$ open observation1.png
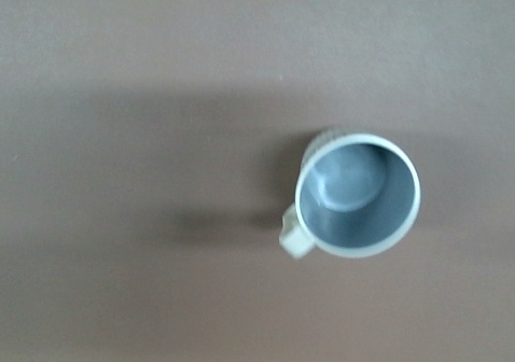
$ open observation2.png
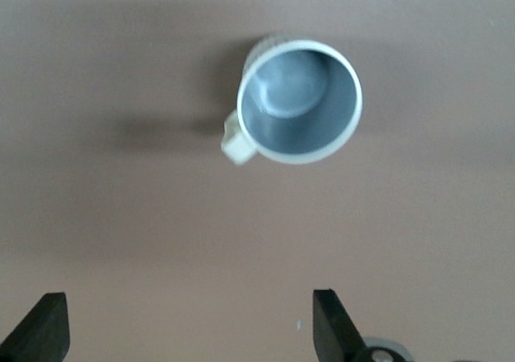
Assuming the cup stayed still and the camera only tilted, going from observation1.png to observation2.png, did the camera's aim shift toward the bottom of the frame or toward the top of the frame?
toward the bottom of the frame
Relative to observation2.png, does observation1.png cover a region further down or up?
up
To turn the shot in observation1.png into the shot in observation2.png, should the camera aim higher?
no
